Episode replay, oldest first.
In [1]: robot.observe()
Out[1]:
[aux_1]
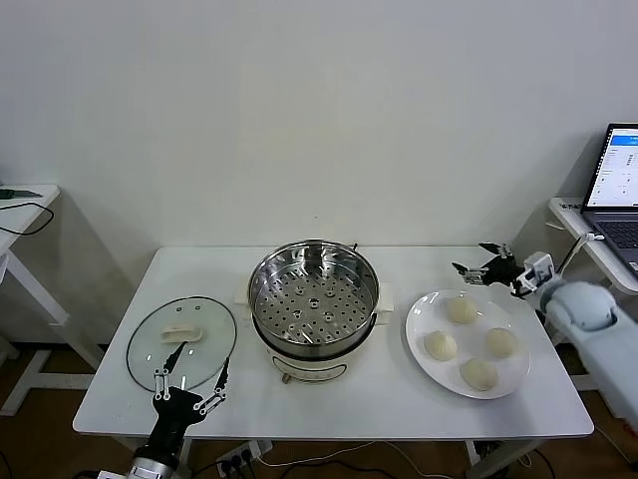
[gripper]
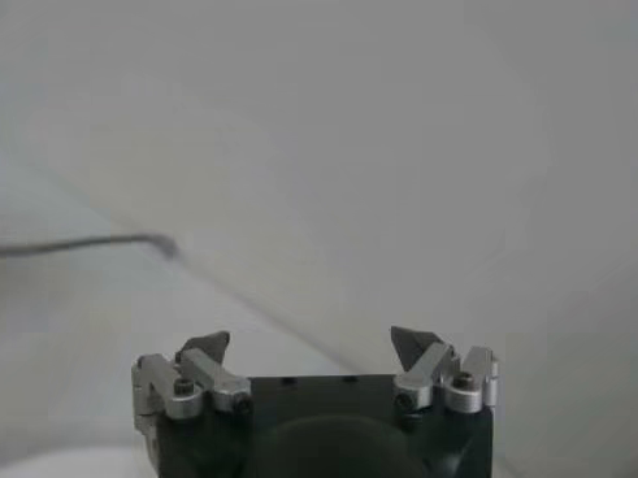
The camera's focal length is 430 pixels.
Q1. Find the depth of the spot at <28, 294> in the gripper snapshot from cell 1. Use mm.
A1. 424 mm

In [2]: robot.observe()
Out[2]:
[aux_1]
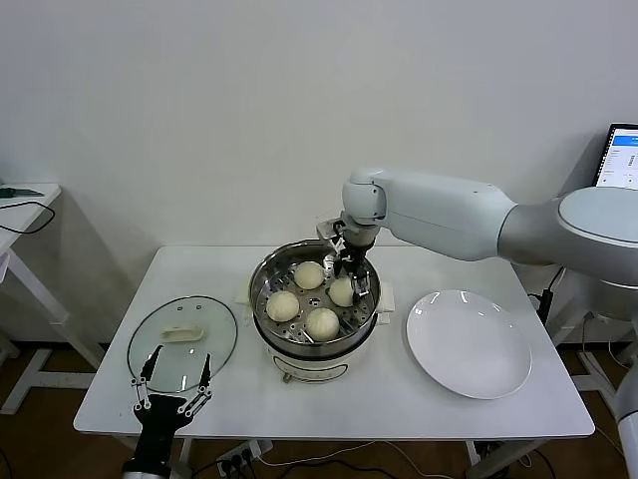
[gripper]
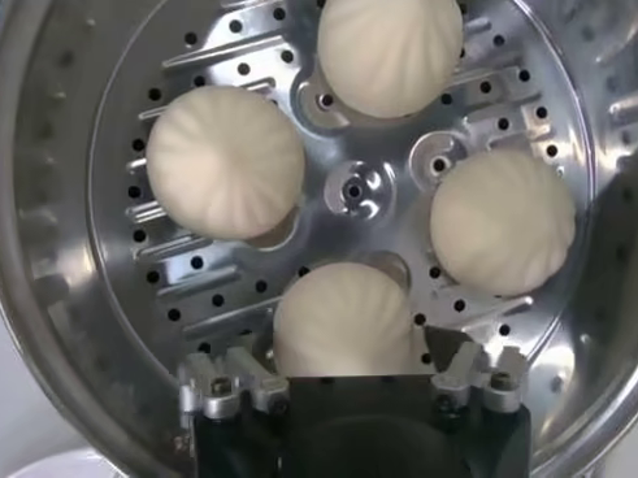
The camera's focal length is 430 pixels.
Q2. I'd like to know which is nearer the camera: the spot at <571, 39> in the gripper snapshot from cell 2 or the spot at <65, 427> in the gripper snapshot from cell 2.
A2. the spot at <571, 39> in the gripper snapshot from cell 2

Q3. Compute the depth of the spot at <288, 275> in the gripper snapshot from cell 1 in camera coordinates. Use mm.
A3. 530 mm

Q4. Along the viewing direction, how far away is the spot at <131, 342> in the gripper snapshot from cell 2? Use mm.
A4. 224 mm

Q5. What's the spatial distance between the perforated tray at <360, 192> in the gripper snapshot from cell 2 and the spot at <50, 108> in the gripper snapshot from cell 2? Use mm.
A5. 149 mm

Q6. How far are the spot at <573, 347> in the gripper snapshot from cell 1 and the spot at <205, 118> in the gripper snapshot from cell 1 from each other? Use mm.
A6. 462 mm

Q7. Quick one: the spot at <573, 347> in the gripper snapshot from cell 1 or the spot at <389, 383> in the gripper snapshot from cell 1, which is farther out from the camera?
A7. the spot at <573, 347> in the gripper snapshot from cell 1

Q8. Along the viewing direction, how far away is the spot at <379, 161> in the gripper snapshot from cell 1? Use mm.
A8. 437 mm

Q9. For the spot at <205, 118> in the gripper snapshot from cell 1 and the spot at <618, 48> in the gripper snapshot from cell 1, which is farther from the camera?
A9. the spot at <205, 118> in the gripper snapshot from cell 1

